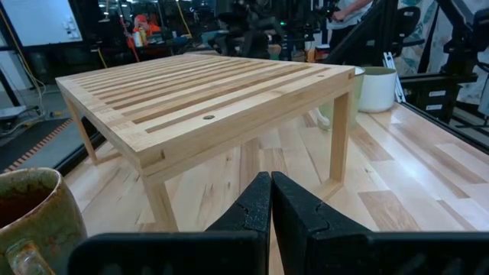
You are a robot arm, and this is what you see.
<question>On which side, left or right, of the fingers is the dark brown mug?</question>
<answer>left</answer>
